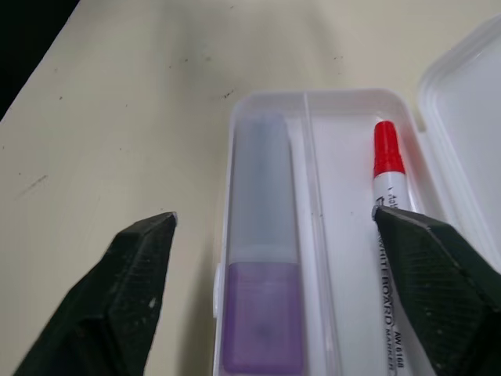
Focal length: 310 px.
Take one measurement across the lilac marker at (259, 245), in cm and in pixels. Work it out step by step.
True size ~ 2.7 cm
Opposite edges: (228, 245), (297, 245)
Apparent size = 297 - 228 = 69 px
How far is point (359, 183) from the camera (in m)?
0.147
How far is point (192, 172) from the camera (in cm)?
15.8
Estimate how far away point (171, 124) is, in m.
0.179
